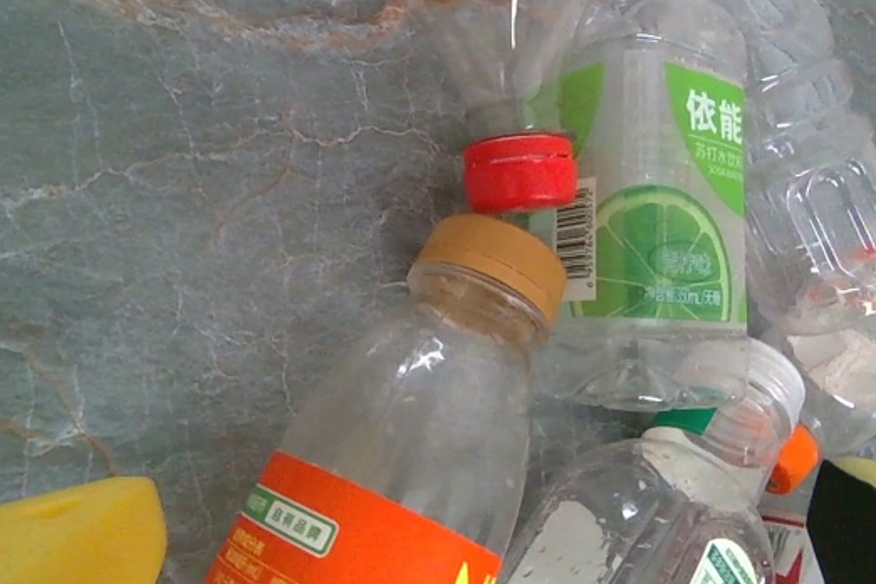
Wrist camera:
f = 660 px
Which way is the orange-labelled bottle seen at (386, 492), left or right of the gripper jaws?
Left
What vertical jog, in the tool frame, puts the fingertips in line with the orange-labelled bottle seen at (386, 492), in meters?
0.026 meters down
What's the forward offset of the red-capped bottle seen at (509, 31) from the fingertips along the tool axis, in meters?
0.112 meters
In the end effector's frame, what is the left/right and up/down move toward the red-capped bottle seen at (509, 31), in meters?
0.006 meters right, 0.048 meters up
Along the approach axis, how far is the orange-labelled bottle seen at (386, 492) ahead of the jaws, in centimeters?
2.5 centimeters
